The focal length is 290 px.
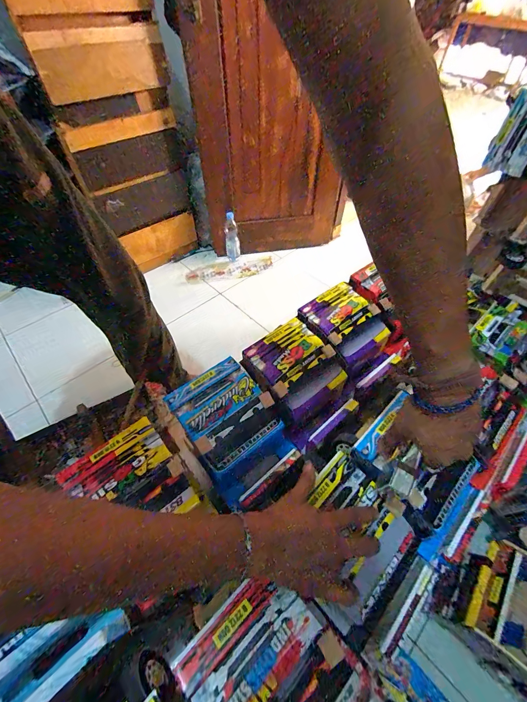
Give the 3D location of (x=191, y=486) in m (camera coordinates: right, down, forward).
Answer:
(-0.107, 0.202, 0.438)

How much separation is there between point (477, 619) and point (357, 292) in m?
0.60

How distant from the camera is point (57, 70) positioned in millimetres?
808

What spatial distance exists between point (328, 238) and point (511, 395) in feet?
4.05

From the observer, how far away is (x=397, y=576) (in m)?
0.38

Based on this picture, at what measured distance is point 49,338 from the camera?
123.7 centimetres

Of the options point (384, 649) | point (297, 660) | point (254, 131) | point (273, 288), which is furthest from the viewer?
point (273, 288)

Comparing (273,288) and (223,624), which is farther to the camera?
(273,288)

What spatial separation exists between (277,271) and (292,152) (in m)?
0.48

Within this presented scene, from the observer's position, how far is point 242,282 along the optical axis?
1389 millimetres

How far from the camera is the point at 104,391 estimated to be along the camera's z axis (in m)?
1.29

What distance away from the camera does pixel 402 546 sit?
1.276ft

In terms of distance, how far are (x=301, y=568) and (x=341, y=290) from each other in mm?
509

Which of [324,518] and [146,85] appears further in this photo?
[146,85]

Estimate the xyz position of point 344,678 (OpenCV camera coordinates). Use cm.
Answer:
(8.5, 34.3, 30.8)

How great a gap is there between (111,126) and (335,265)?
3.500ft

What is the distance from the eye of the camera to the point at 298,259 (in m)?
1.48

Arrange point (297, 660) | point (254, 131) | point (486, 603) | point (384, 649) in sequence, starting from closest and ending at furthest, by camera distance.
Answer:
1. point (297, 660)
2. point (384, 649)
3. point (486, 603)
4. point (254, 131)

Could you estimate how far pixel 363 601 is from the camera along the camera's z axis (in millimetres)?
353

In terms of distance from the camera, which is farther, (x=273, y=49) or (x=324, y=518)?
(x=273, y=49)

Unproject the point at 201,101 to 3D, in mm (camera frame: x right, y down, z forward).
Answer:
(-216, -869, 1024)

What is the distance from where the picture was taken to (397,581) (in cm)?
37.7

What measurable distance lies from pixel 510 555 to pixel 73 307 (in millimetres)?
1653
